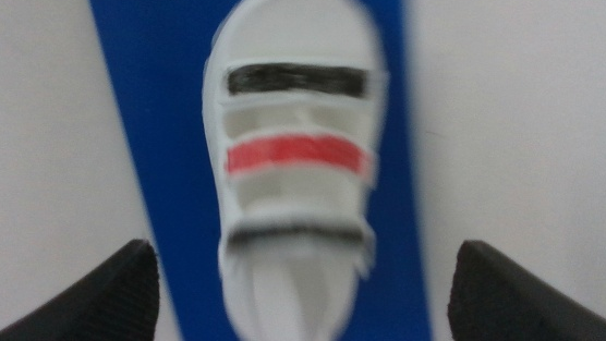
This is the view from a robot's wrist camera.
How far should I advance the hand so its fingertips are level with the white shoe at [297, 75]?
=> Around 6.0 cm.
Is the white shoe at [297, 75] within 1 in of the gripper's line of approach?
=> No.
